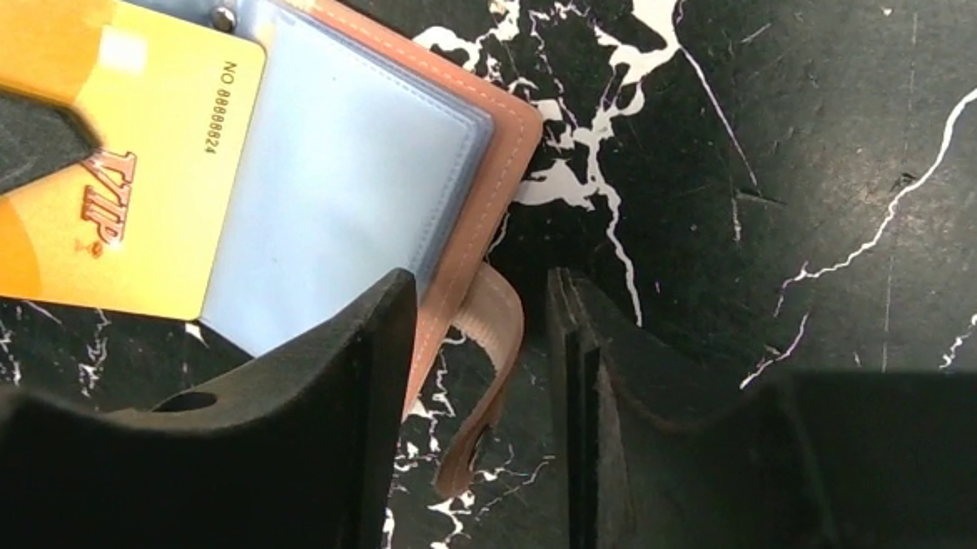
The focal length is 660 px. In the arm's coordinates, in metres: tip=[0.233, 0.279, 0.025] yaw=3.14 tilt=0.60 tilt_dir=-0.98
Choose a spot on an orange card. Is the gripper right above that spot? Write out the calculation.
Orange card: at (116, 192)
Where the gripper would land: (491, 266)
Error right in the image ≈ -0.087 m
Error up in the image ≈ 0.015 m
Image right, in the arm's axes = (cos(yaw), sin(yaw)) = (cos(3.14), sin(3.14)) = (-1.000, 0.002)
Image up, in the arm's axes = (-sin(yaw), cos(yaw)) = (-0.002, -1.000)
Move = error right × image right + error up × image up = -0.087 × (-1.000, 0.002) + 0.015 × (-0.002, -1.000) = (0.087, -0.015) m
Target = tip + move = (0.233, 0.279) + (0.087, -0.015) = (0.320, 0.264) m
Length of the move = √(0.087² + (-0.015)²) = 0.088 m
Lined up (within 0.02 m)? 0.088 ≥ 0.02, so no
